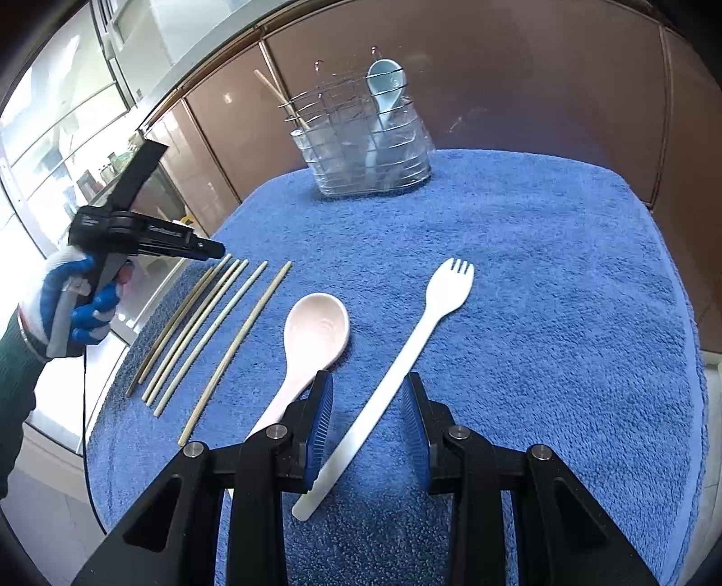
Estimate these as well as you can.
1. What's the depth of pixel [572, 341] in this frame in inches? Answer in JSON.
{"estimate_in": 5.3}
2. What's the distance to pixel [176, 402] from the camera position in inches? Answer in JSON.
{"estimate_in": 7.5}
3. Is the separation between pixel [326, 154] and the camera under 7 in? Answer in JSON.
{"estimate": false}
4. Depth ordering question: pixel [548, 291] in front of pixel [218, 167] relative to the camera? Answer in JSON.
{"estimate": true}
